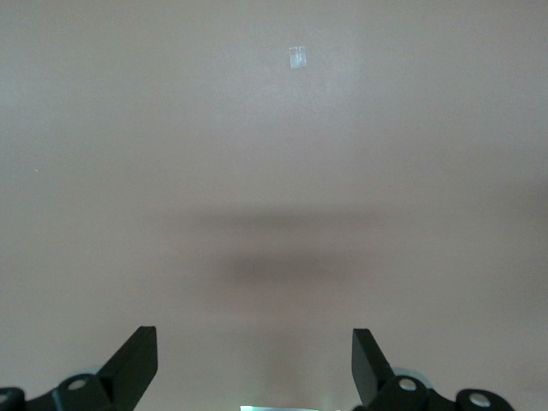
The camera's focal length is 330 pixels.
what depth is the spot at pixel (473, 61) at I'd estimate 48.7 centimeters.
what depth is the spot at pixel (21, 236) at I'd estimate 57.9 centimeters.
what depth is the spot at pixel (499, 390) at I'd estimate 59.6 centimeters.
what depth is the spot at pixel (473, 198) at I'd estimate 52.9 centimeters.
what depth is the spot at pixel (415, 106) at I'd estimate 50.5 centimeters.
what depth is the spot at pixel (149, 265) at I'd estimate 57.8 centimeters.
